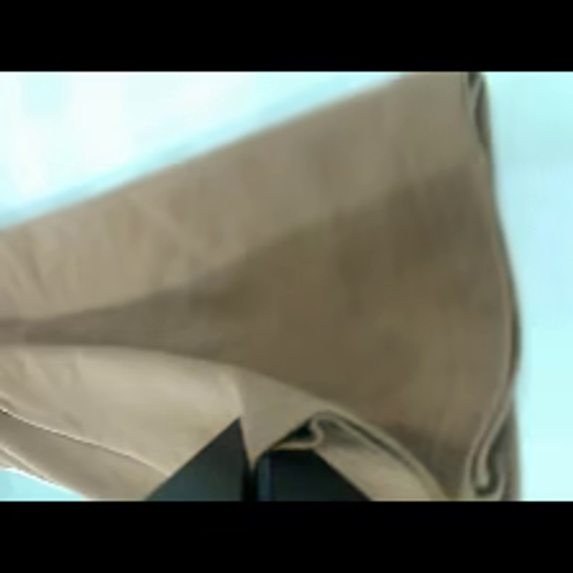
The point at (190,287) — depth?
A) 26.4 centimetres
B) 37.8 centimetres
A) 26.4 centimetres
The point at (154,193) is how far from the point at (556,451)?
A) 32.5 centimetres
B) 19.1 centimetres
B) 19.1 centimetres
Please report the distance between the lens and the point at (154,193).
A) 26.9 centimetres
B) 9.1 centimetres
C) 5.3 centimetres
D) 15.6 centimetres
A) 26.9 centimetres
